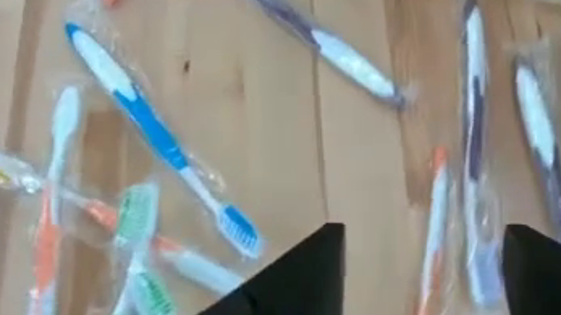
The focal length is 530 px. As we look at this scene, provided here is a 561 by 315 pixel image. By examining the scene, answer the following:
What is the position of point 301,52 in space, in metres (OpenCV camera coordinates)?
(0.014, -0.063, 0.317)

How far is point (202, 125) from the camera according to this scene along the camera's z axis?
12.21 inches

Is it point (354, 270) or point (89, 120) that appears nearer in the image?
point (354, 270)

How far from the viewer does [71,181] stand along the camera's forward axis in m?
0.309

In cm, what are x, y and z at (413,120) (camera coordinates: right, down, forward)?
(7.6, -2.1, 29.3)

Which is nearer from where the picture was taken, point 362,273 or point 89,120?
point 362,273

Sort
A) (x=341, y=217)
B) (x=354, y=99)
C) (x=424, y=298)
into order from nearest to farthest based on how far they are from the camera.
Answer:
(x=424, y=298) → (x=341, y=217) → (x=354, y=99)

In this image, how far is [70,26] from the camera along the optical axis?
1.105ft

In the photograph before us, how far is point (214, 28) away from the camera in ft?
1.084

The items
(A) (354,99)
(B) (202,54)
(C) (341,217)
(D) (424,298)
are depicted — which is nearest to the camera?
(D) (424,298)

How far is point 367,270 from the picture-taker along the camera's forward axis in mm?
270

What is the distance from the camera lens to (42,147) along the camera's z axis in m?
0.319

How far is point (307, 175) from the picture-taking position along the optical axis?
29.1 cm

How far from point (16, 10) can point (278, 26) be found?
0.161 meters

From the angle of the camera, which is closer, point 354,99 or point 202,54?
point 354,99

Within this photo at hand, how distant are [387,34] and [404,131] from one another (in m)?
0.064

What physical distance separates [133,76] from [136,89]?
0.047ft

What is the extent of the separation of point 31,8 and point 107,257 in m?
0.167

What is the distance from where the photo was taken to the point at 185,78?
322 millimetres

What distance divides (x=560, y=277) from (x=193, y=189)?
239 mm

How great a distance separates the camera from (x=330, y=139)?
0.972 ft

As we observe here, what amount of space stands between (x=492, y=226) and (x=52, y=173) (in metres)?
0.241

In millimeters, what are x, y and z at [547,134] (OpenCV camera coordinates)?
(151, -13, 278)
